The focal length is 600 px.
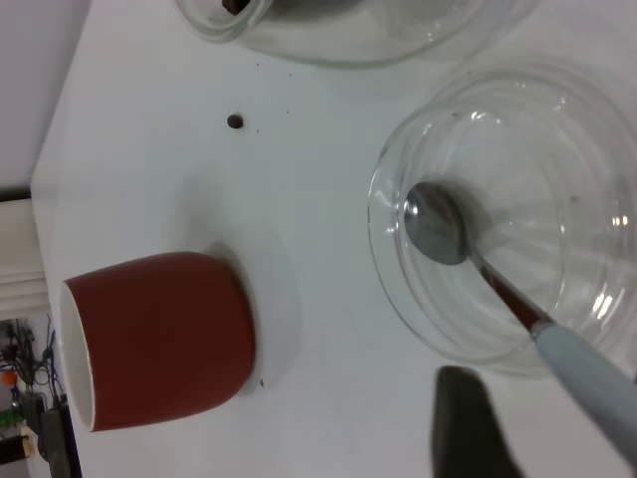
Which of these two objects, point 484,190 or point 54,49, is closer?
point 484,190

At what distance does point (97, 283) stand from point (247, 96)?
0.405 ft

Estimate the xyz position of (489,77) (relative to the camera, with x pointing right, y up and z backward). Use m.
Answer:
(0.053, 0.051, -0.184)

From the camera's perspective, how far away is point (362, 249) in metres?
0.248

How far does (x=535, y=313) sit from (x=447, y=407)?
82mm

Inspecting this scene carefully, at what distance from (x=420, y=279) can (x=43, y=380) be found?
1575 mm

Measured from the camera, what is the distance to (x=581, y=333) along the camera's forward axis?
0.170 m

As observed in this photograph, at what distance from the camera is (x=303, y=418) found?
1.014 feet

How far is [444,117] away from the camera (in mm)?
201

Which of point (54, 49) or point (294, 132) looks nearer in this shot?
point (294, 132)

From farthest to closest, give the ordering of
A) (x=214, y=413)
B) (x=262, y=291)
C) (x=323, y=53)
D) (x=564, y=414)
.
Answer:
(x=214, y=413) > (x=262, y=291) > (x=323, y=53) > (x=564, y=414)

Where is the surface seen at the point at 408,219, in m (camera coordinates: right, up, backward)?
(0.033, 0.009, -0.212)

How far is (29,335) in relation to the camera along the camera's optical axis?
168.9 centimetres

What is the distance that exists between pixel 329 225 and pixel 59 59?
0.461 meters

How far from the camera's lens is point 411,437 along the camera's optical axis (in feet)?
0.783

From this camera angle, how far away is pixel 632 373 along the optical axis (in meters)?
0.159

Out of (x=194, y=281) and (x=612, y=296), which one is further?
(x=194, y=281)

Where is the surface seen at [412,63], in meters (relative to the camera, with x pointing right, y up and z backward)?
(0.034, 0.063, -0.210)

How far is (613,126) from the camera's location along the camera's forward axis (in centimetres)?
15.4

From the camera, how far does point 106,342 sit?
11.53 inches

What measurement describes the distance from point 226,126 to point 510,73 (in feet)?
0.627

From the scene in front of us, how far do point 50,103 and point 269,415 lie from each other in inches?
19.98

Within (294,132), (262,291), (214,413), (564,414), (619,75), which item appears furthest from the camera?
(214,413)
